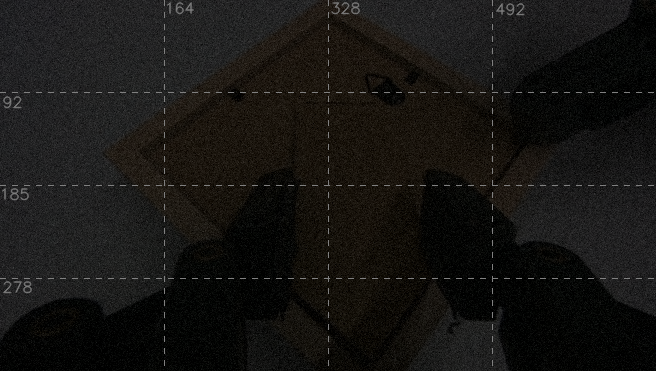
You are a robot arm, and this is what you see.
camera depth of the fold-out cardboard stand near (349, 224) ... 0.095 meters
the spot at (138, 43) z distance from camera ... 0.184 meters
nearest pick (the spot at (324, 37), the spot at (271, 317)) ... The spot at (271, 317)
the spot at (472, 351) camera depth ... 0.118 meters
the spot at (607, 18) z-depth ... 0.204 meters
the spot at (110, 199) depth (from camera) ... 0.142 meters
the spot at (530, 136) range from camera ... 0.118 meters
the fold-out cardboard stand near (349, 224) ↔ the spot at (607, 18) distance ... 0.227 meters
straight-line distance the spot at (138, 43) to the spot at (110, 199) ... 0.095 meters
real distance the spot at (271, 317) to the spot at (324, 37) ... 0.124 meters
